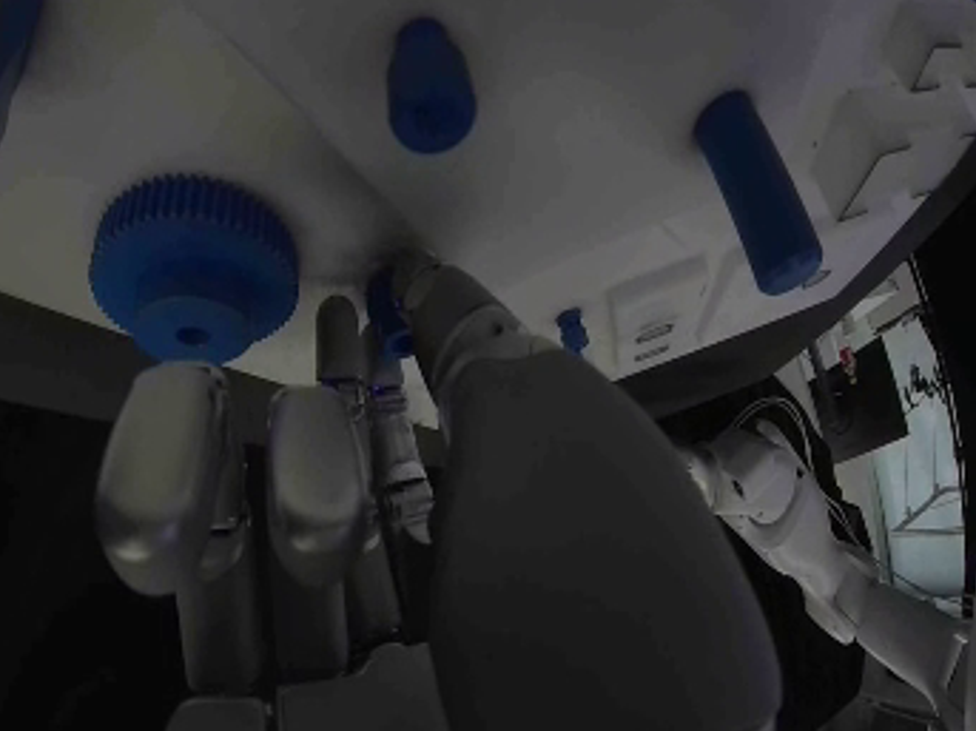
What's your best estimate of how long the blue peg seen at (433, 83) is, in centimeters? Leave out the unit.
2.0
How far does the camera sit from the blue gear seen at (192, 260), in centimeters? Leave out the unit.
8.1
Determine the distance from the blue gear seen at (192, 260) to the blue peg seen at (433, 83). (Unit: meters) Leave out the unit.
0.075
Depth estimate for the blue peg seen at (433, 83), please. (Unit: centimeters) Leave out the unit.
4.9
